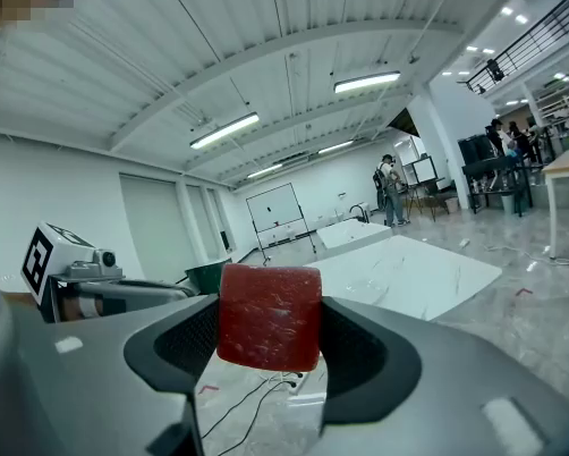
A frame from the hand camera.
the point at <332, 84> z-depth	2380 mm
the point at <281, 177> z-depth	5096 mm
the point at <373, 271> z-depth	700 mm
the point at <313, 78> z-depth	2129 mm
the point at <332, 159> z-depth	4923 mm
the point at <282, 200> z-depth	4262 mm
